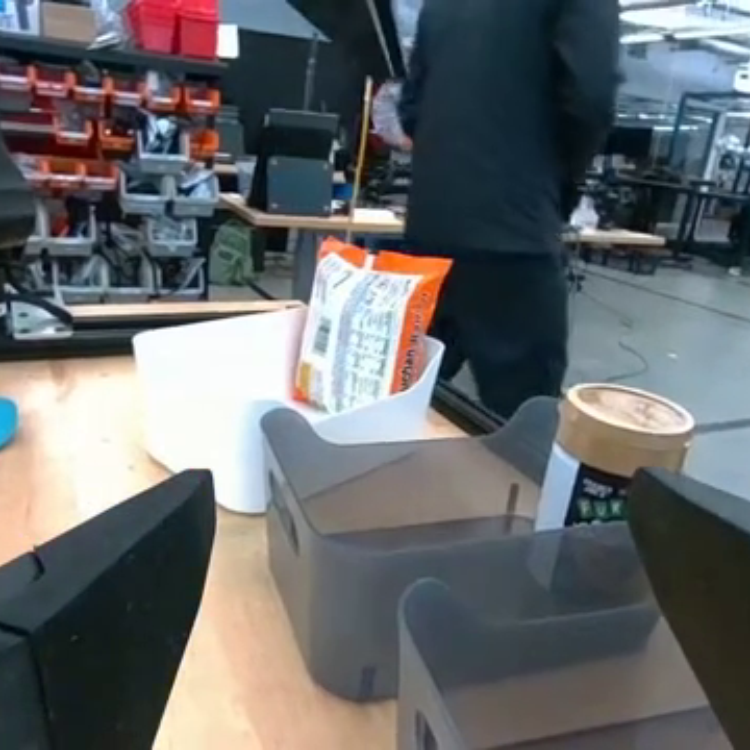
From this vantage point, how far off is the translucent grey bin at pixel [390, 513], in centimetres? around 41.1 centimetres
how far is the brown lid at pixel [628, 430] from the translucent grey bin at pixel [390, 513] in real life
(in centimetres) around 16.4 centimetres
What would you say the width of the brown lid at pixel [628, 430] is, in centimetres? around 5.5 centimetres
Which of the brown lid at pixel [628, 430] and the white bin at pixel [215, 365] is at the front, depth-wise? the brown lid
